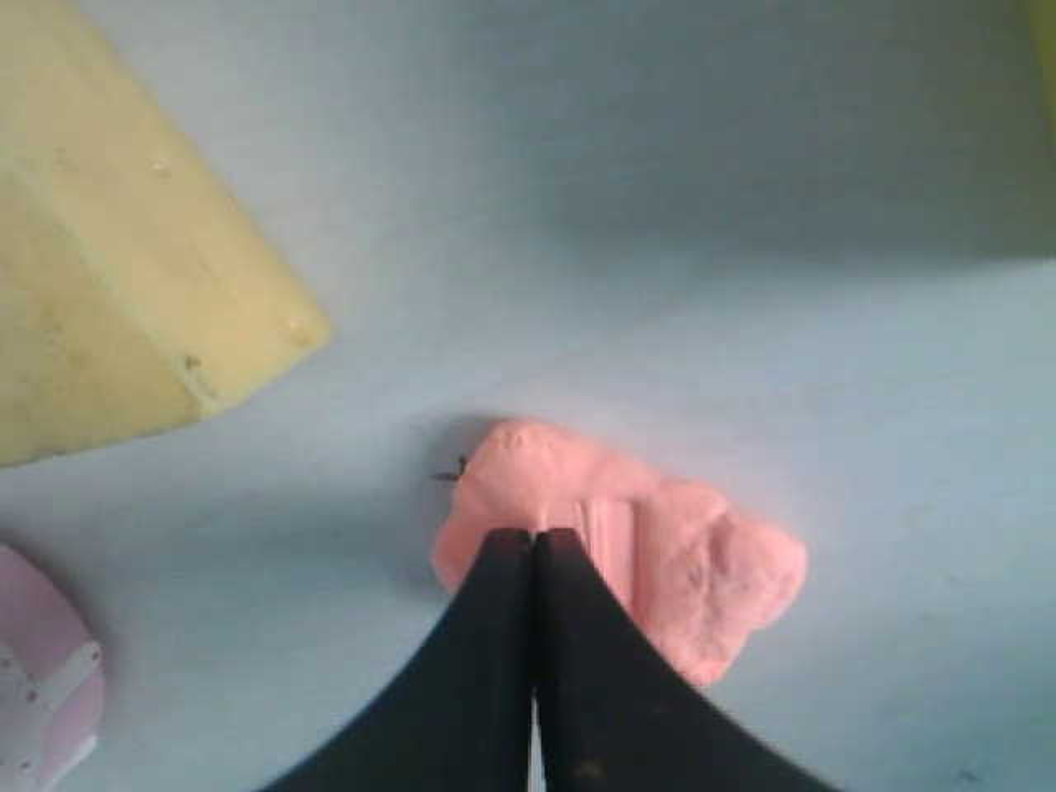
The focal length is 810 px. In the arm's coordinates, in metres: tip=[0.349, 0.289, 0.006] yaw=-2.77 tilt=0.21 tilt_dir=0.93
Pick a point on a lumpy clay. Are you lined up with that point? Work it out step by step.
Lumpy clay: at (693, 560)
Going straight down, the gripper lands at: (560, 485)
Offset right in the picture ≈ 0.023 m
Offset up in the picture ≈ -0.001 m
Picture right, in the arm's axes = (cos(yaw), sin(yaw)) = (cos(-2.77), sin(-2.77)) = (-0.932, -0.363)
Picture up, in the arm's axes = (-sin(yaw), cos(yaw)) = (0.363, -0.932)
Move = offset right × picture right + offset up × picture up = 0.023 × (-0.932, -0.363) + (-0.001) × (0.363, -0.932) = (-0.022, -0.007) m
New position = tip + move = (0.349, 0.289) + (-0.022, -0.007) = (0.327, 0.282) m
Distance to move = √((-0.022)² + (-0.007)²) = 0.023 m
Lined up (within 0.02 m)? 0.023 ≥ 0.02, so no
